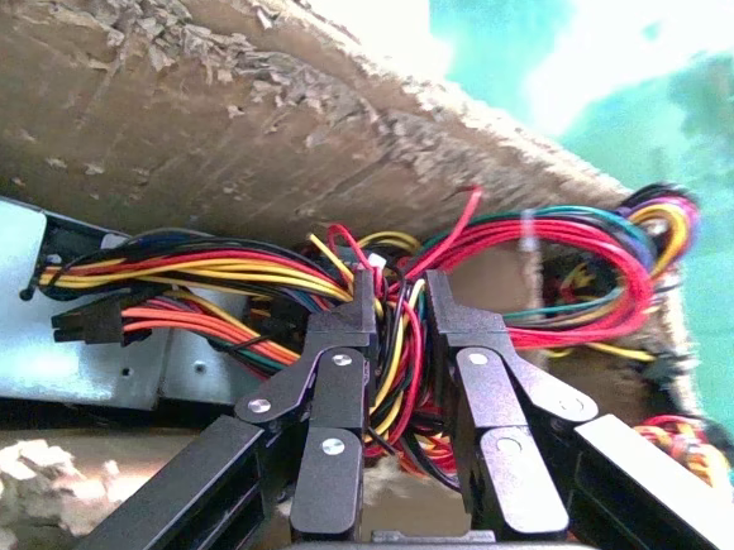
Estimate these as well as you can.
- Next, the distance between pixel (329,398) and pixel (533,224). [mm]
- 125 millimeters
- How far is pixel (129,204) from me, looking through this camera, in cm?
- 19.4 centimeters
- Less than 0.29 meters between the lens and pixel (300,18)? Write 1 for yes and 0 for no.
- 1
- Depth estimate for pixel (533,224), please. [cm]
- 19.6 centimeters
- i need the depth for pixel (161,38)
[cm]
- 12.2 centimeters
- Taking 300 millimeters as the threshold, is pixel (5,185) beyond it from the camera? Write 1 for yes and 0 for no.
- 0
